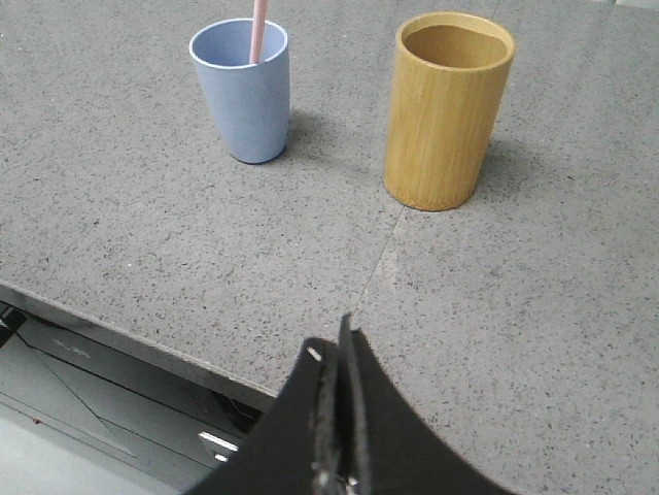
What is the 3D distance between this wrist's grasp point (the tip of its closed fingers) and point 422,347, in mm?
240

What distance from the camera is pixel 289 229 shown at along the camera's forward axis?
16.40 inches

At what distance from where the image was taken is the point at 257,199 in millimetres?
440

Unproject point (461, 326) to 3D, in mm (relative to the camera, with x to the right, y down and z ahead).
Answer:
(94, 63, 354)

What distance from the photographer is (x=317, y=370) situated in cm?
9.5

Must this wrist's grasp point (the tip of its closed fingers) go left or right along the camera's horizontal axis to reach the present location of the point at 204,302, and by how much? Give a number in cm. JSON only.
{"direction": "left", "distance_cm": 9.2}

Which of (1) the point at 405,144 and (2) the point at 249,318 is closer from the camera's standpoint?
(2) the point at 249,318

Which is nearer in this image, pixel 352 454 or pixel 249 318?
pixel 352 454

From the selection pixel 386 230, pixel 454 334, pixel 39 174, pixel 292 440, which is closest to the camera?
pixel 292 440

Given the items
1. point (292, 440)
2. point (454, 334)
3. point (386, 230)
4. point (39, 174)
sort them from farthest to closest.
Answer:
point (39, 174) > point (386, 230) > point (454, 334) > point (292, 440)

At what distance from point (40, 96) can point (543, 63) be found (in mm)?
551

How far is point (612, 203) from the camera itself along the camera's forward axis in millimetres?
426

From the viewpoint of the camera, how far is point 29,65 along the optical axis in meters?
0.59

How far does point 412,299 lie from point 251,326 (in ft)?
0.38

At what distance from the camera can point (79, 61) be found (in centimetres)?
59.6

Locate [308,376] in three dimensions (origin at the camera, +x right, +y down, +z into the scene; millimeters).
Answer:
(-3, 26, 93)

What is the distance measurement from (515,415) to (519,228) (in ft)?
0.52

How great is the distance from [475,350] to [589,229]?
0.502 feet

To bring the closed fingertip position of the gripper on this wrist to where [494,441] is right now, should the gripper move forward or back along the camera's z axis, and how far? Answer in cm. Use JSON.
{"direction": "forward", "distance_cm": 18.6}

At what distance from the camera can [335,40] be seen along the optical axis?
0.61m

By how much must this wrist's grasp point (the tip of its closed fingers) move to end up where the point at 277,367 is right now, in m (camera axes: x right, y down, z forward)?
(-0.035, 0.055, 0.220)

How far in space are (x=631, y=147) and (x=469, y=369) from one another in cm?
28.9

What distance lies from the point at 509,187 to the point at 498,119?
9.9 cm

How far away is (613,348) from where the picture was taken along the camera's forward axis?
1.116 ft

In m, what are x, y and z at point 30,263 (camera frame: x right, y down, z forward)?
(-0.231, 0.022, 0.399)

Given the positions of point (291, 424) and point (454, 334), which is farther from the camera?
point (454, 334)

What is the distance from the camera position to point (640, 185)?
0.44 meters
